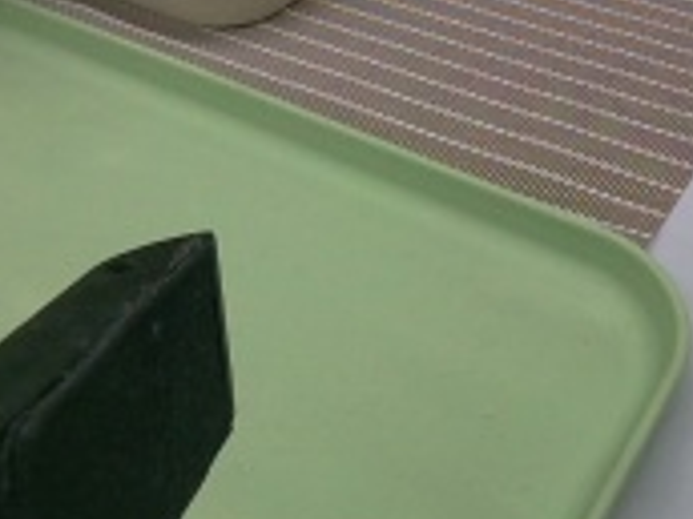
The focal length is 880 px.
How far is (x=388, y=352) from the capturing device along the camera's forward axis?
0.211 metres

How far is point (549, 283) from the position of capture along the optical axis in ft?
0.725

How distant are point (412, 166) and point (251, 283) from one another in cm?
5.4

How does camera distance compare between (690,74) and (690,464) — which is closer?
(690,464)

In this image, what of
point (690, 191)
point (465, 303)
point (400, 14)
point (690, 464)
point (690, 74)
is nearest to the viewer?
point (690, 464)

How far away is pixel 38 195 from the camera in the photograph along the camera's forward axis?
26.4cm

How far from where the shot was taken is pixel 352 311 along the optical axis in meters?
0.221

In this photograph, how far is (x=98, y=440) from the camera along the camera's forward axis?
7.4 cm

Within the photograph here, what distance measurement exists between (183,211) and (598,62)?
149 mm

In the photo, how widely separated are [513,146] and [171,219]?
101 mm

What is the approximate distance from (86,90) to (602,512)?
0.713 feet

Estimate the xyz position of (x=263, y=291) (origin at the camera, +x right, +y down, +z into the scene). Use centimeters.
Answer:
(-1.9, 0.8, 22.9)

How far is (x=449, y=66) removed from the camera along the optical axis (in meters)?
0.300

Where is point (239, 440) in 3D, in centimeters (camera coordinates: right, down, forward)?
(-2.2, 3.9, 19.8)

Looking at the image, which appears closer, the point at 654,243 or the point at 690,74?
the point at 654,243

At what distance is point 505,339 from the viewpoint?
209 mm

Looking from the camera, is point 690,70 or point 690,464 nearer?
point 690,464

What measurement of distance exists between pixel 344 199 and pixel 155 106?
3.06 inches

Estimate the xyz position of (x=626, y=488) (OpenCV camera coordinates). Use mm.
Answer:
(59, 49, 179)

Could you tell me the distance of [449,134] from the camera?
272 millimetres

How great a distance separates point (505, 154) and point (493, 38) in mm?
69

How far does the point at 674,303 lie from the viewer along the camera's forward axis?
7.70 inches

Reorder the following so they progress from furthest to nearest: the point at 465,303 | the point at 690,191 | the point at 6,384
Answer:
the point at 690,191, the point at 465,303, the point at 6,384
